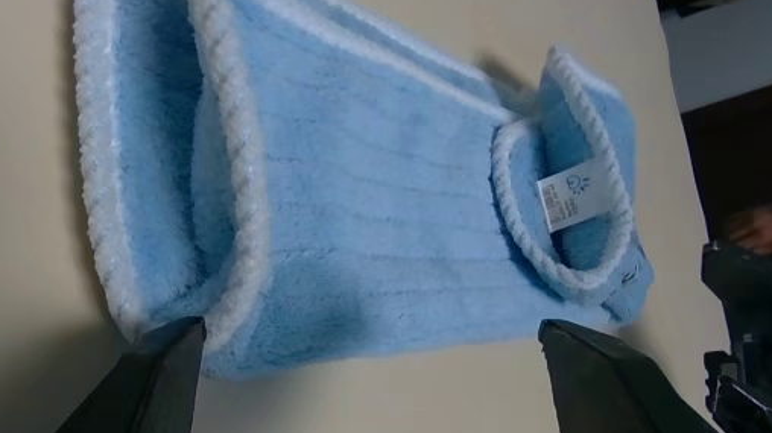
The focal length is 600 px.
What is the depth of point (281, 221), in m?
0.15
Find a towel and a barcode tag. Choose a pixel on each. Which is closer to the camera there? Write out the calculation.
Towel: pixel (310, 181), depth ~ 15.8 cm
Barcode tag: pixel (575, 195), depth ~ 23.6 cm
Depths: 15.8 < 23.6
Answer: towel
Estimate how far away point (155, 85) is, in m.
0.14
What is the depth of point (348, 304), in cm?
16.3
